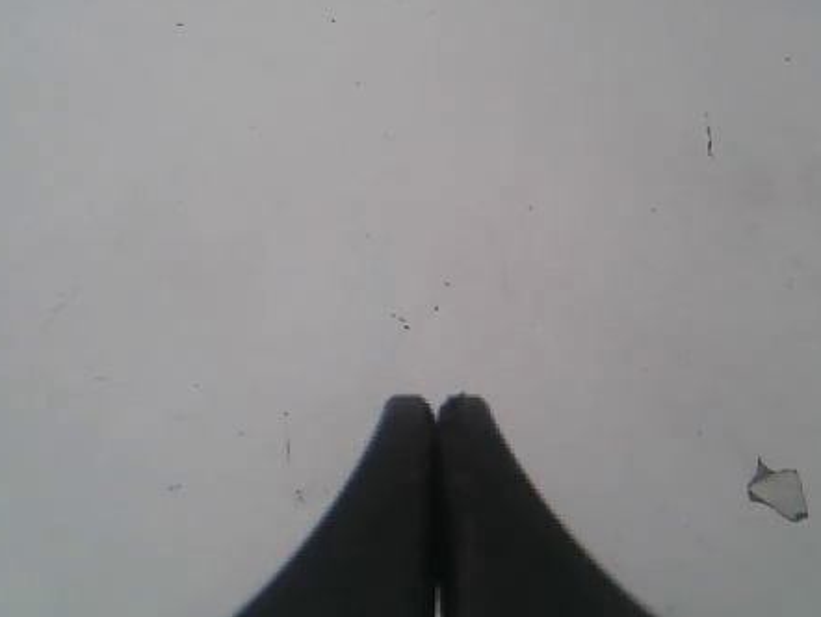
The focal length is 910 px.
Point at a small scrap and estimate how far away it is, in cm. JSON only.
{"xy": [779, 491], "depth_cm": 30.1}
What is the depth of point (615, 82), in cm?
48.2
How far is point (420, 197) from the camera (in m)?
0.373
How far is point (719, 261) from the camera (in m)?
0.389
